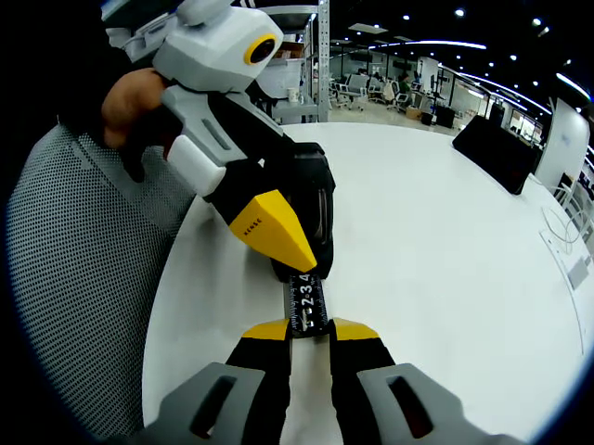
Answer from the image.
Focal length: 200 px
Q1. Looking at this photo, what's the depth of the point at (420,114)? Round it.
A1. about 119 in

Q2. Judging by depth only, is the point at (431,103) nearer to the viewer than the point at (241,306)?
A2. nope

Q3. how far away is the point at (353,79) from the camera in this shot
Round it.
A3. about 118 in

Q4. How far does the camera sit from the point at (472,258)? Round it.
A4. about 6 in

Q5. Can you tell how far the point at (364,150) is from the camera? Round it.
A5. about 13 in

